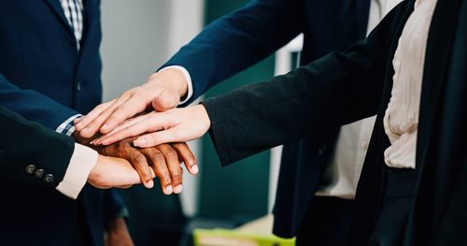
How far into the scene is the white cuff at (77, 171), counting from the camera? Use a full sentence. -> From the lens, the white cuff at (77, 171) is about 1.29 metres away.
